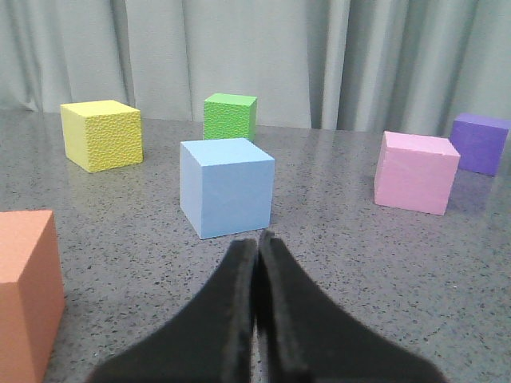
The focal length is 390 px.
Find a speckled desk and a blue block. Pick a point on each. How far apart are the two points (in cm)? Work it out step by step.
Speckled desk: at (336, 255), depth ~ 29.3 cm
Blue block: at (227, 186), depth ~ 29.3 cm
Gap across the image ~ 9.7 cm
Depth gap = 29.3 - 29.3 = 0.0 cm
Straight-line distance = sqrt(gap across the image**2 + depth gap**2) = sqrt(9.7**2 + 0.0**2) = 9.7 cm
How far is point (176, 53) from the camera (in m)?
0.61
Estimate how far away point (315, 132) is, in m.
0.62
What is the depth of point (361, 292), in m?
0.25
